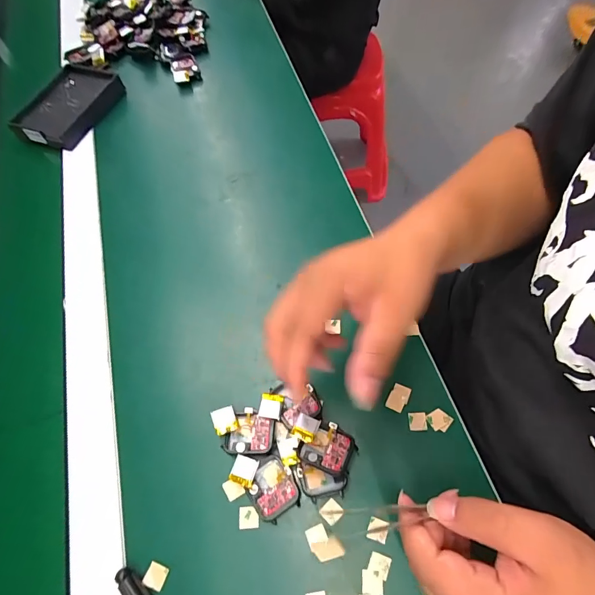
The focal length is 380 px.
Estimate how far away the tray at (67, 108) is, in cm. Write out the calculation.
Opposite edges: (108, 70), (35, 144)
True size: about 14.5 cm
Size in the image = sqrt((108 - 35)^2 + (144 - 70)^2) = 104 px
Distance from the camera = focal length * true size / size in the image = 380 * 14.5 / 104 = 53.0 cm
